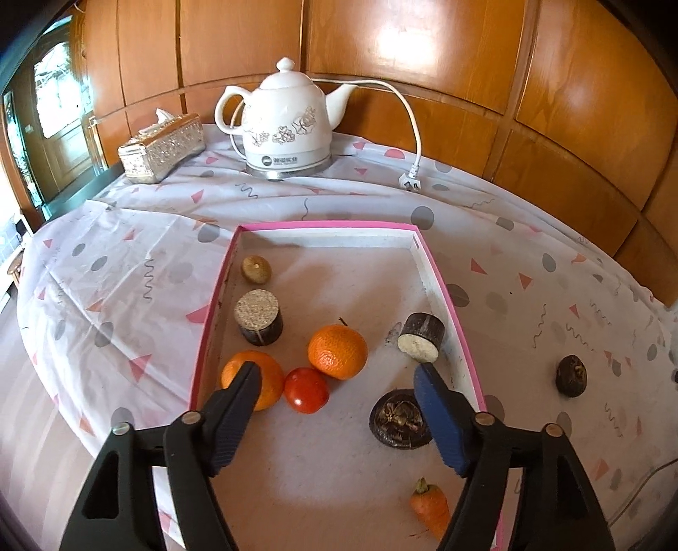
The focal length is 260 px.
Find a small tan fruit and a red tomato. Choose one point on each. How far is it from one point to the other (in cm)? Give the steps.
Small tan fruit: pixel (256, 268), depth ≈ 21.8 cm
Red tomato: pixel (306, 389), depth ≈ 15.3 cm
Difference in the image plane ≈ 9.6 cm
Depth difference = 21.8 − 15.3 = 6.5 cm
Distance = √(difference in the image plane² + depth difference²) = √(9.6² + 6.5²) = 11.6 cm
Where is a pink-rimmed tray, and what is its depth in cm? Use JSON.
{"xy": [439, 280], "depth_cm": 21.3}
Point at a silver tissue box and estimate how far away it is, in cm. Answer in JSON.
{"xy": [162, 146], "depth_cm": 35.8}
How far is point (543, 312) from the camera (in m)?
0.248
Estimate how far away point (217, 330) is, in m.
0.187
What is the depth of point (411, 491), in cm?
13.1
